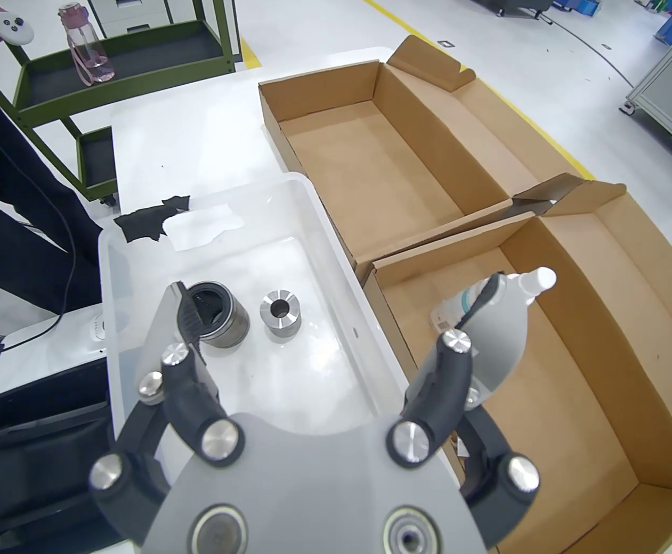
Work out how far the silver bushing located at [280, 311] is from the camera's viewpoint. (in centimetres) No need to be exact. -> 25 cm
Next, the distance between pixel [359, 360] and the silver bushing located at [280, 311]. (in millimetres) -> 100 mm
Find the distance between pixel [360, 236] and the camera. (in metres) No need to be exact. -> 0.33 m
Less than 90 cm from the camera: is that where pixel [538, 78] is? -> no
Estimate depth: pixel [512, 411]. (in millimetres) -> 264 mm
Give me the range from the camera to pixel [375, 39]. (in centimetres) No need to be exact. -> 159 cm
